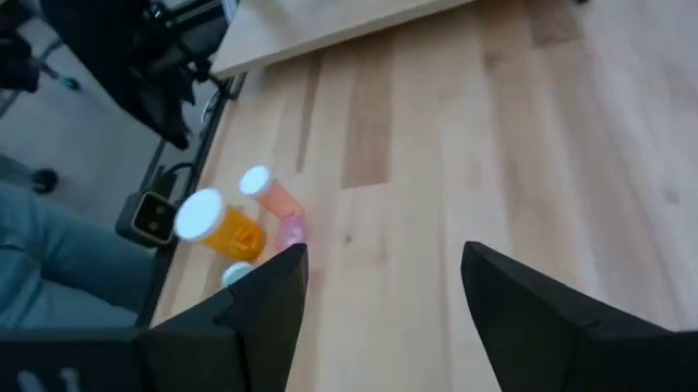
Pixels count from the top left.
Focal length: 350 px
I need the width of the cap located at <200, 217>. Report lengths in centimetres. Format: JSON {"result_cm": 4.5}
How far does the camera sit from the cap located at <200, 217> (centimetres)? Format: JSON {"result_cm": 27.2}
